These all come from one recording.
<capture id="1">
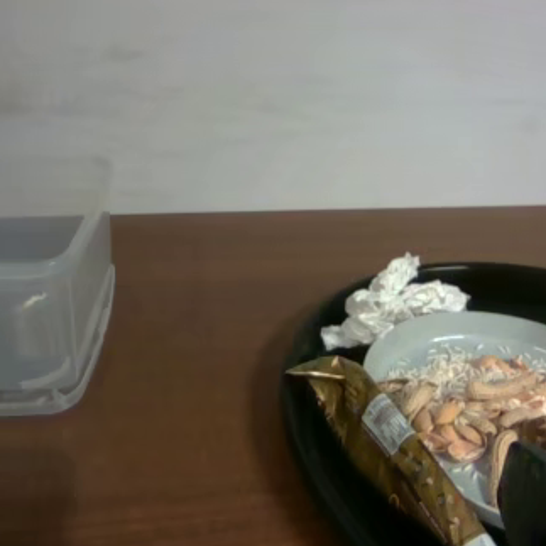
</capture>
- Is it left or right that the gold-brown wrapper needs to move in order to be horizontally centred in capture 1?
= left
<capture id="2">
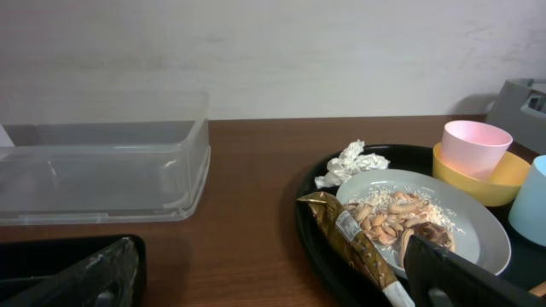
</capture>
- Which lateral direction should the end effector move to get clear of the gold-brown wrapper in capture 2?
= left
